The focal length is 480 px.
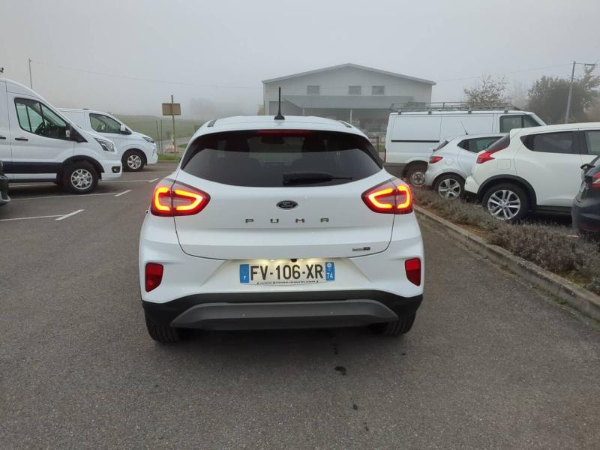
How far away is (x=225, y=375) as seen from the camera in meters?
3.09

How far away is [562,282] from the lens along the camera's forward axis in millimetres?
4410

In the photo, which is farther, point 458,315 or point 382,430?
point 458,315

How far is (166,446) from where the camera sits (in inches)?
93.7

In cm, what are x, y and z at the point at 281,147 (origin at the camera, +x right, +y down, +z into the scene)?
(-12, -51, 314)

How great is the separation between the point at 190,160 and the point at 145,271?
0.79 meters

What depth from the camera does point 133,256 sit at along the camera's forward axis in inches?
230

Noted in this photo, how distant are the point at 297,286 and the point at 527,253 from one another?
11.2ft

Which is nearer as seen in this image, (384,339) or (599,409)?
(599,409)

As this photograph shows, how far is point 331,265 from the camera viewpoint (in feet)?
9.55

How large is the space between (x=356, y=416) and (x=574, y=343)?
1.97 m

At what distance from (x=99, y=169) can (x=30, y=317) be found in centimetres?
845

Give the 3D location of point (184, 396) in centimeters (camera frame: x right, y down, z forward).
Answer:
(-69, 102, 284)

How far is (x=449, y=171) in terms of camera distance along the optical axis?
9875 mm

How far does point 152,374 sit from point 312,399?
41.7 inches

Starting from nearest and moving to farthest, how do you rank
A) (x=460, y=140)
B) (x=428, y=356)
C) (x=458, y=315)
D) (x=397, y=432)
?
(x=397, y=432) → (x=428, y=356) → (x=458, y=315) → (x=460, y=140)

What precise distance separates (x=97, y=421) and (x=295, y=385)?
1142 mm

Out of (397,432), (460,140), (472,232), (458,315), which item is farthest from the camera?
(460,140)

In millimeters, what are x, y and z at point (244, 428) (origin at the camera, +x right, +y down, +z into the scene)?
(-293, 1081, 2529)

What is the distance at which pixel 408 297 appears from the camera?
10.0 ft

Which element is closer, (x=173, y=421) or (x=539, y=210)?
(x=173, y=421)

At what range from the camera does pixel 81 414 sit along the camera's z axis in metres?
2.63

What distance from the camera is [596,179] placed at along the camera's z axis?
4777mm
